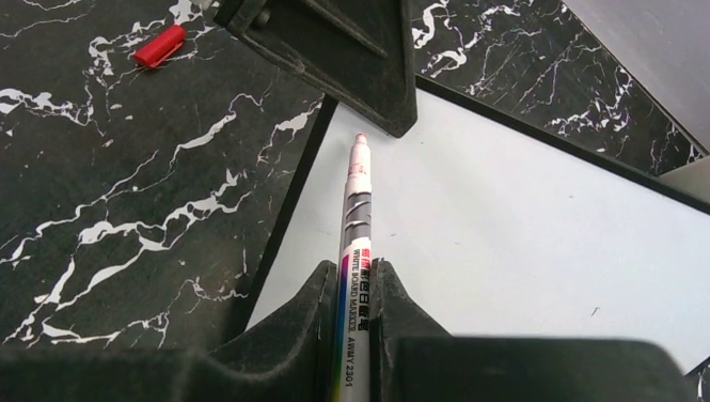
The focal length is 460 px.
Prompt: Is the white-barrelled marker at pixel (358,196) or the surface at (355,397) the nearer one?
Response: the surface at (355,397)

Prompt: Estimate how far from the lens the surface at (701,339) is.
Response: 27.2 centimetres

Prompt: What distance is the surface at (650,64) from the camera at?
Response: 53.1 centimetres

